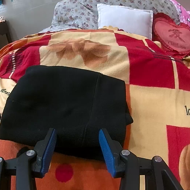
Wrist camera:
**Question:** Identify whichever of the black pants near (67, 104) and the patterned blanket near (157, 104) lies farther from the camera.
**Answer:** My answer is the patterned blanket.

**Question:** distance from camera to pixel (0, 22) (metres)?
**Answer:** Approximately 0.913 m.

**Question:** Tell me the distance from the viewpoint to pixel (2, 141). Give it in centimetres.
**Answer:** Around 15.8 cm.

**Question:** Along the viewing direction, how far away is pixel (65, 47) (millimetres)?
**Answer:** It's about 285 mm away.

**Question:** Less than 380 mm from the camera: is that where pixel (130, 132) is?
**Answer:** Yes.

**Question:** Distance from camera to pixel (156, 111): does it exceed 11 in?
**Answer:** No.

